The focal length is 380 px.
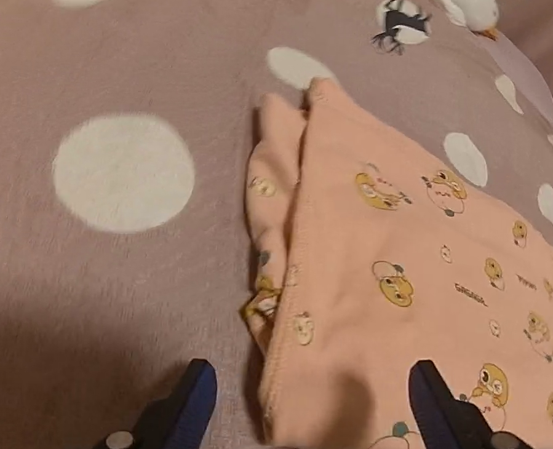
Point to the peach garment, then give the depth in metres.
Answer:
(415, 288), 0.196 metres

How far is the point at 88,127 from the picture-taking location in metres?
0.165

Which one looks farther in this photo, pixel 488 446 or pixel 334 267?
pixel 334 267

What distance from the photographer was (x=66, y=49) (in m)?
0.184

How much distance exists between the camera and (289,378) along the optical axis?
0.437 ft

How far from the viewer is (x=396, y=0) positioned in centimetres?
37.6

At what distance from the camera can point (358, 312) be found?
16.9 centimetres

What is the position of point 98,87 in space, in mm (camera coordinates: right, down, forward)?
(-99, -77, 181)

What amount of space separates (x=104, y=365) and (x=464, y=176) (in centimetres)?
35.5

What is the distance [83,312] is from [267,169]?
11.6 cm

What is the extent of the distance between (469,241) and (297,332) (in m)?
0.179

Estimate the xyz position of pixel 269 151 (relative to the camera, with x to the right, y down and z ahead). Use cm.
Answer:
(-0.4, -4.0, 20.6)

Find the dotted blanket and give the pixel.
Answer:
(9, 85)

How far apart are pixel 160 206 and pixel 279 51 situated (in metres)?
0.197

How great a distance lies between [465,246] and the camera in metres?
0.251

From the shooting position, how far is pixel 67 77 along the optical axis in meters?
0.174

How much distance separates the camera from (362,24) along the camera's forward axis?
361 mm

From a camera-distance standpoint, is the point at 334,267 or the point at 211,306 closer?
the point at 211,306
